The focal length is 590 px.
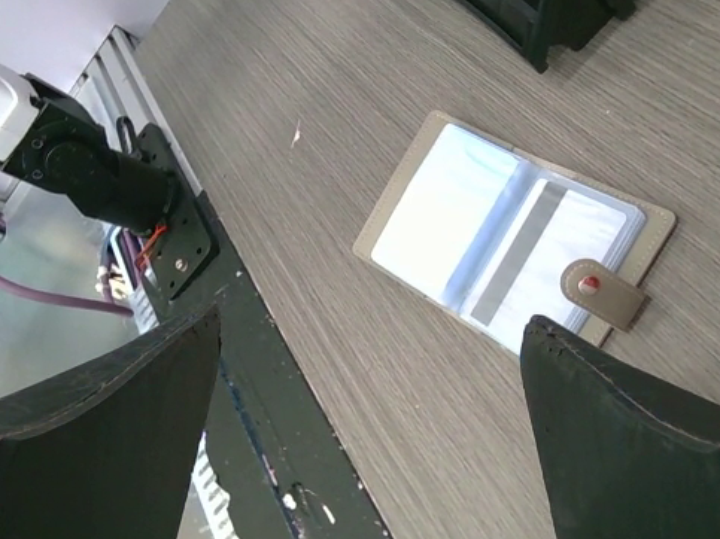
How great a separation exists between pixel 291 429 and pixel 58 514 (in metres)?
0.329

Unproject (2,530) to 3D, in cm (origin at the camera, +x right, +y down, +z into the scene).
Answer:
(-4.0, 2.9, 6.7)

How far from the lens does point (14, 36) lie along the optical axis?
0.674m

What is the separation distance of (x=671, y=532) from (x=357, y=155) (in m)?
0.368

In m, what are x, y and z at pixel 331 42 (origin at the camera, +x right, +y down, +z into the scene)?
(-0.023, -0.183, 0.464)

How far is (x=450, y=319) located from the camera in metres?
0.342

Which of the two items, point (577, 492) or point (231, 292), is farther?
point (231, 292)

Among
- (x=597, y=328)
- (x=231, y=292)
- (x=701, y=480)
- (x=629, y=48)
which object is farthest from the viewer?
(x=231, y=292)

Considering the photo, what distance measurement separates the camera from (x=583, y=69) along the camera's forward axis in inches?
12.84

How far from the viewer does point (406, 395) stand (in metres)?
0.349

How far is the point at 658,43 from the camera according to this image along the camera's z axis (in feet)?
0.994

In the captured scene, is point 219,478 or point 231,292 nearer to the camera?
point 219,478

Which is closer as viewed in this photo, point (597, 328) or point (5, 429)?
point (5, 429)

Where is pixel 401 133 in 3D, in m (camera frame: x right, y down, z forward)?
(0.029, -0.094, 0.398)

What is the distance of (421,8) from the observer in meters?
0.414

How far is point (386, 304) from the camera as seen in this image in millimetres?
373

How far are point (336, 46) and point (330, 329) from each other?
0.227m

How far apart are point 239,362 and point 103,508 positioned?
0.359m

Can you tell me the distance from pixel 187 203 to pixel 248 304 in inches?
5.04

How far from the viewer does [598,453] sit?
9.6 cm

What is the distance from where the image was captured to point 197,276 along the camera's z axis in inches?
19.53

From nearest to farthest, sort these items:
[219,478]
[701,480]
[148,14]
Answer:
1. [701,480]
2. [219,478]
3. [148,14]

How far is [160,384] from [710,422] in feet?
0.299
